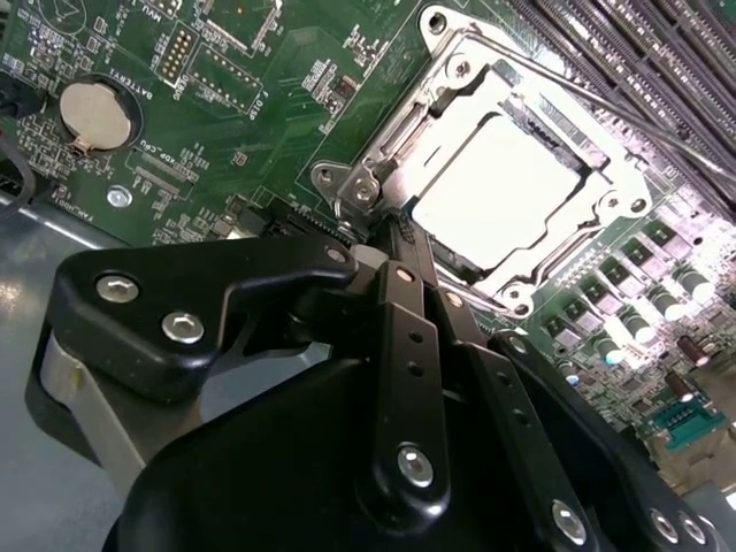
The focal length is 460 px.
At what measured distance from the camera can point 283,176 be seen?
0.501 feet

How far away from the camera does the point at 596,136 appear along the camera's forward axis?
146mm

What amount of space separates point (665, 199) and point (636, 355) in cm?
7.6

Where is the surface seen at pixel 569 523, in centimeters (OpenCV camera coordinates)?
(3.0, 3.7, 6.6)

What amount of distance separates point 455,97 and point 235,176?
0.075 meters

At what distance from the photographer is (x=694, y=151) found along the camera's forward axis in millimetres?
148

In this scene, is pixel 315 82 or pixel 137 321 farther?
pixel 315 82

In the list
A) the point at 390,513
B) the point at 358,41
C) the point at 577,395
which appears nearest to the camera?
the point at 390,513

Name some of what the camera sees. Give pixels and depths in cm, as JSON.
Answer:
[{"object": "cpu", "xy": [500, 190], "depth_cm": 14.9}, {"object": "motherboard socket", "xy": [461, 71], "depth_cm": 13.0}]

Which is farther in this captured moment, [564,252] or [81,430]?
[564,252]

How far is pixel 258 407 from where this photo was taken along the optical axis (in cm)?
7.2

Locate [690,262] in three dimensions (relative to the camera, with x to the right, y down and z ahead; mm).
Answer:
(126, -4, 175)

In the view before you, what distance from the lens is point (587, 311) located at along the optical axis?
179 millimetres

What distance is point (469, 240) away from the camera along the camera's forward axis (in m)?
0.159

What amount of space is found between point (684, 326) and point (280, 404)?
0.190m

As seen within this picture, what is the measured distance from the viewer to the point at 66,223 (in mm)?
155

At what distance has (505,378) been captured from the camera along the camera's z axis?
96 millimetres

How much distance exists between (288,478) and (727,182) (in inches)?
6.80
